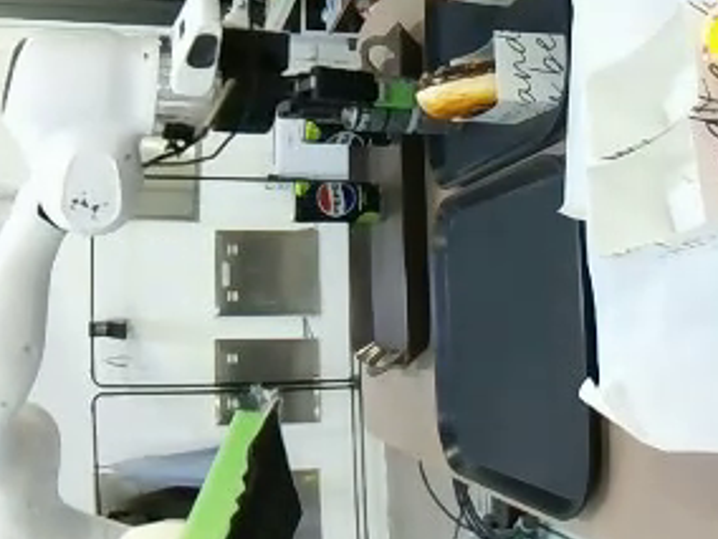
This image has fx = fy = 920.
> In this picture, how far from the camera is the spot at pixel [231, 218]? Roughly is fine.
About 428 centimetres.
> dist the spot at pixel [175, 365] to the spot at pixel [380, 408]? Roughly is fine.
About 315 centimetres.
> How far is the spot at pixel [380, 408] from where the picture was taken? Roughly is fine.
About 116 centimetres.
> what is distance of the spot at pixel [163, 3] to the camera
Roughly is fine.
About 427 centimetres.
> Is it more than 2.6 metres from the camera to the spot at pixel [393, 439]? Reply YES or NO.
NO.
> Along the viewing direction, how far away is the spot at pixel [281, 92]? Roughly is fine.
About 75 centimetres.
